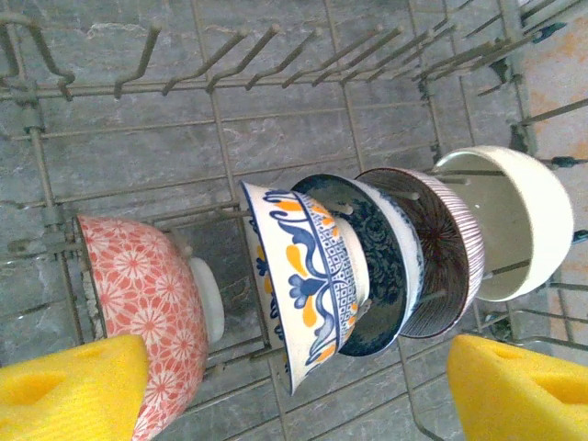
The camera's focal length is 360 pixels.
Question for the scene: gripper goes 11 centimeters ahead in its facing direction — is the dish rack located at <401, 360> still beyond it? Yes
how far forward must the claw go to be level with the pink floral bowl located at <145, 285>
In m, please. Around 0.049 meters forward.
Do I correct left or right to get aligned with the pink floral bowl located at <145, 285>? Looks like left.
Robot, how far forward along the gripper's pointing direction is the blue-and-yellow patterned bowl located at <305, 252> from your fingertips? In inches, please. 2.8 inches forward.
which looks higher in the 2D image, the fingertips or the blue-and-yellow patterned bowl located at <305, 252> The blue-and-yellow patterned bowl located at <305, 252> is higher in the 2D image.
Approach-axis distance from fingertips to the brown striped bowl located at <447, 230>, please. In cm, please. Roughly 10.3 centimeters ahead of the tips.
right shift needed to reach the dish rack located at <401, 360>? Yes
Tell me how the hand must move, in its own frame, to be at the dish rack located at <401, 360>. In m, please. Move the gripper 0.095 meters right, 0.190 meters down and 0.170 meters forward.
